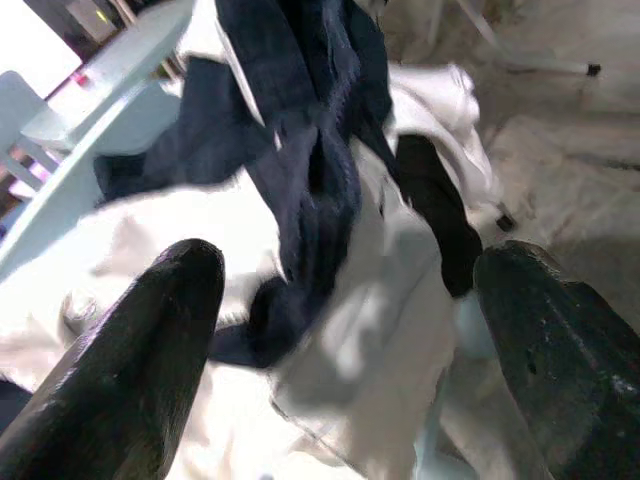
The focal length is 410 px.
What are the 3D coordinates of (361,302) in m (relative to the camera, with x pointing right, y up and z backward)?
(0.019, -0.032, -0.203)

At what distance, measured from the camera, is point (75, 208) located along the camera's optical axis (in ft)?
1.358

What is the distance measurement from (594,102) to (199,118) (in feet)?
3.301

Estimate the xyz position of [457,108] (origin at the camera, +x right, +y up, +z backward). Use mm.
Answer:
(96, 93, -288)

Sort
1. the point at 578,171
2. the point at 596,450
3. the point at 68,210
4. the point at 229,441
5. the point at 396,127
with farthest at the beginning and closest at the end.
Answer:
the point at 578,171, the point at 68,210, the point at 396,127, the point at 229,441, the point at 596,450

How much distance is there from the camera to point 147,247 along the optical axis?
0.187m

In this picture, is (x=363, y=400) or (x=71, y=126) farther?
(x=71, y=126)

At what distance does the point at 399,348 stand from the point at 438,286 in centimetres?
4.9

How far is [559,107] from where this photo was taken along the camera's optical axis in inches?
38.46

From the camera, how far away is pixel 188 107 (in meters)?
0.292

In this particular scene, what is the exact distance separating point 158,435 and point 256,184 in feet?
0.387

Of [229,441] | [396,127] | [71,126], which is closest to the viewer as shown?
[229,441]

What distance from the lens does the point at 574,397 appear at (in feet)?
0.213

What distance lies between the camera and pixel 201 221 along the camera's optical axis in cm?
18.6

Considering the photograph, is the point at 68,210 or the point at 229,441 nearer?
the point at 229,441

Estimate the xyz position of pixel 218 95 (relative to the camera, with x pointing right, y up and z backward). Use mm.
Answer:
(-72, 98, -276)

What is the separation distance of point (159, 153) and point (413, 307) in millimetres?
268

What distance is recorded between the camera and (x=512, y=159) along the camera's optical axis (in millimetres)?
954

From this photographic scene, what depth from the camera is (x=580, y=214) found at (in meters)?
0.828

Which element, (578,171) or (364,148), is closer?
(364,148)

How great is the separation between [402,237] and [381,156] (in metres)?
0.047

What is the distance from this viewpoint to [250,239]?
165 millimetres
